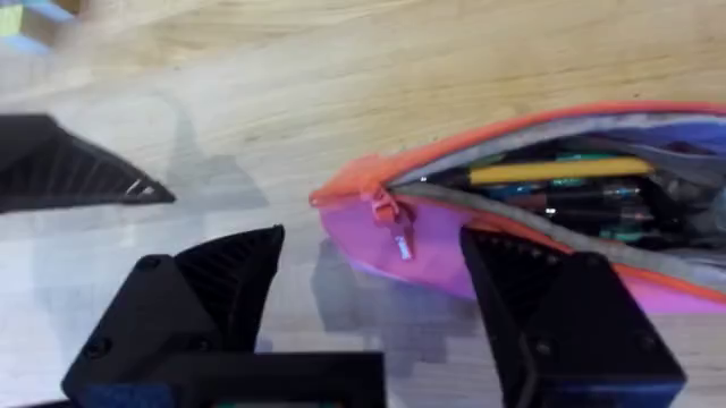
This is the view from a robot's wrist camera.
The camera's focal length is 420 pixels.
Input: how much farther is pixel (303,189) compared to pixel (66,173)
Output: 112 mm
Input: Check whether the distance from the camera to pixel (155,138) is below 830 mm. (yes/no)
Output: yes
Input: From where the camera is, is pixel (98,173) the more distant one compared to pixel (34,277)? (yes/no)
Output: no
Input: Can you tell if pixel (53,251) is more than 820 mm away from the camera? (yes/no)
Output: no
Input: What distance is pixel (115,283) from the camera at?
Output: 337 mm
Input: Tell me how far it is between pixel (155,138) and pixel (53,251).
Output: 134 mm
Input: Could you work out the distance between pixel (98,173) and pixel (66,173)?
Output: 13 mm
